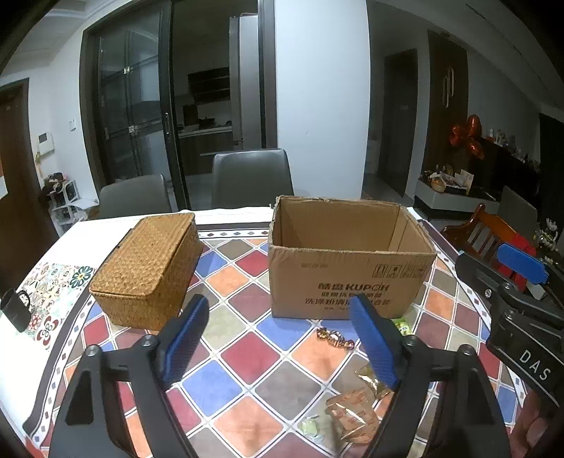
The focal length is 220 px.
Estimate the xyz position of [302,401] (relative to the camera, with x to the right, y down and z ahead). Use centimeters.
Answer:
(3.1, 21.3, 22.6)

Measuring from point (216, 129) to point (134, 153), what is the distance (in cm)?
190.0

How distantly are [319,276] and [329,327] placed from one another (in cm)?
11.3

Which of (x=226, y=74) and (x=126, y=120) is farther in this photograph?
(x=226, y=74)

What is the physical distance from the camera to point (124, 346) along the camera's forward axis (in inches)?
10.81

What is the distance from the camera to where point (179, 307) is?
0.354 metres

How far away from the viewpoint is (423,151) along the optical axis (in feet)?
6.476

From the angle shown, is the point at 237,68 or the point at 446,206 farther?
the point at 446,206

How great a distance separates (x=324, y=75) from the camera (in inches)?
39.88

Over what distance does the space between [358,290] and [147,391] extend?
0.933 ft

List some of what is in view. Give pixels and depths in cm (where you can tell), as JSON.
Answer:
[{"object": "pouch", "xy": [353, 416], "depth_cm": 17.5}, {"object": "open cardboard box", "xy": [347, 278], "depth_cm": 27.3}, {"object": "black mug", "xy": [14, 310]}, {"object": "pale green sweet", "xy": [310, 425], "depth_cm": 19.2}, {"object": "closed woven basket", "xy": [148, 271], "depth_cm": 30.5}]

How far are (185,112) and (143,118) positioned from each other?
7.459ft

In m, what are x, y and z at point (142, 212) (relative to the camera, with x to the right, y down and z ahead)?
(-0.554, -0.108, 0.749)

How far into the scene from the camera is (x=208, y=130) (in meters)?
2.919

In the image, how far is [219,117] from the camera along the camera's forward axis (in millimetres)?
3047

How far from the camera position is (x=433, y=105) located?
5.240 ft

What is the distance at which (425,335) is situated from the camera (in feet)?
0.942

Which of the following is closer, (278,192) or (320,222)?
(320,222)
